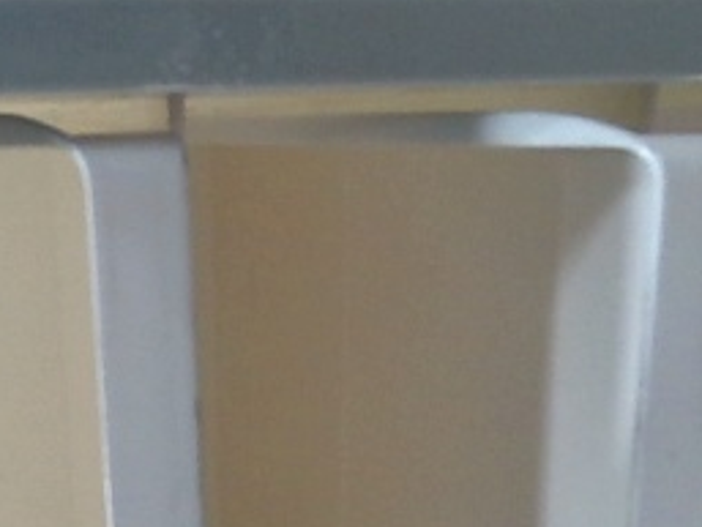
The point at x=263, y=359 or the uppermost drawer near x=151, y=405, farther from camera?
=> the point at x=263, y=359
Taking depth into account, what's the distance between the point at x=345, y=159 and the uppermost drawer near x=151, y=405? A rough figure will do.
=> 6 cm
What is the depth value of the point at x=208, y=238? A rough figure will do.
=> 18 cm
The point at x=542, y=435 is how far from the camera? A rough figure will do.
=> 17 cm
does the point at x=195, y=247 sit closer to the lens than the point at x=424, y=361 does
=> yes
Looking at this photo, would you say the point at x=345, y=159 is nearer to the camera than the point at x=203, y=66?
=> no
